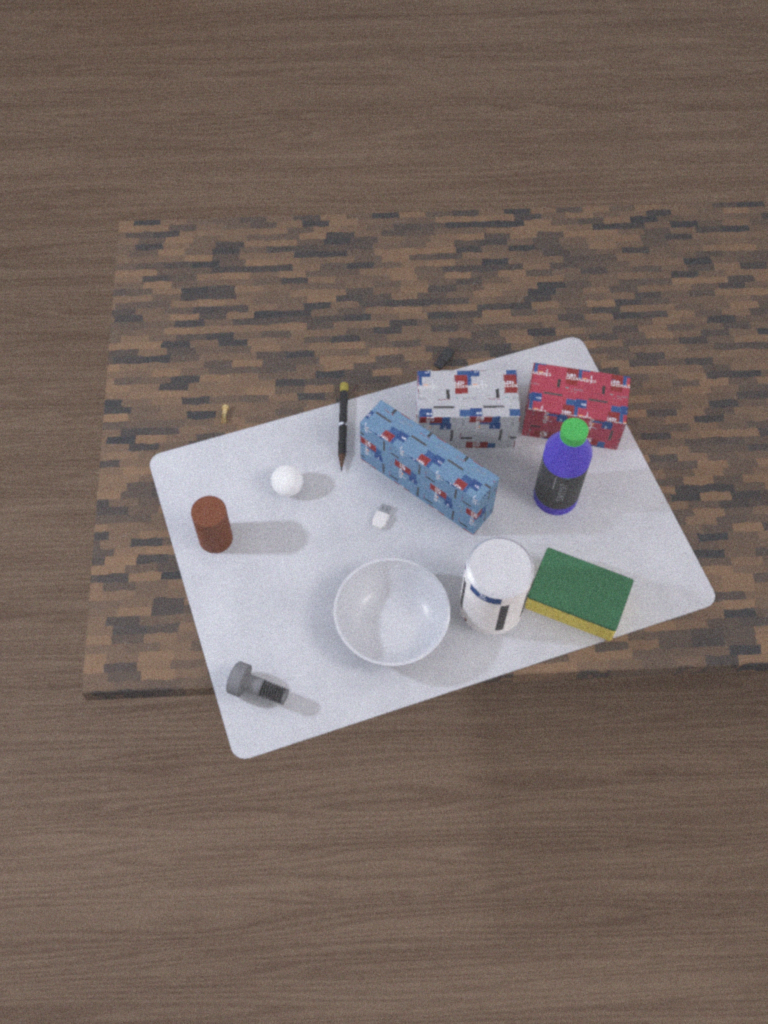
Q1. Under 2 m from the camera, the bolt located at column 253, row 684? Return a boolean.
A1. True

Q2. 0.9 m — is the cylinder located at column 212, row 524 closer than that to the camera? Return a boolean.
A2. False

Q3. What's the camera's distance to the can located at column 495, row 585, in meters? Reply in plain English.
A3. The depth is 1.22 m.

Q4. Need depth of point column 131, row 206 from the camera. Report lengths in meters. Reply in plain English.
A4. 2.46 m, roughly.

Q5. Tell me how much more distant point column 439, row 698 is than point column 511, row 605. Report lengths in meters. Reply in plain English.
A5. About 0.70 m further away.

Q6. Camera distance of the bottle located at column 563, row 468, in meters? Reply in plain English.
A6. Maybe 1.29 m.

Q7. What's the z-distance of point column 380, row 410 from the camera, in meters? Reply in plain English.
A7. 1.36 m or so.

